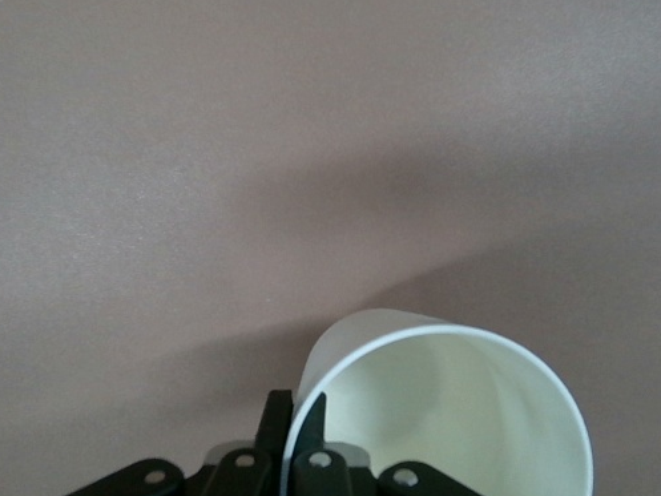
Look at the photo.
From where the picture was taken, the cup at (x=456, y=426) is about 185mm away.
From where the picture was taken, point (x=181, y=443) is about 234mm away.
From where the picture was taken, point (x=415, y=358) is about 197mm away.
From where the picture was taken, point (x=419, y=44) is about 227mm away.
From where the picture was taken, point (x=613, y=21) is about 233mm away.
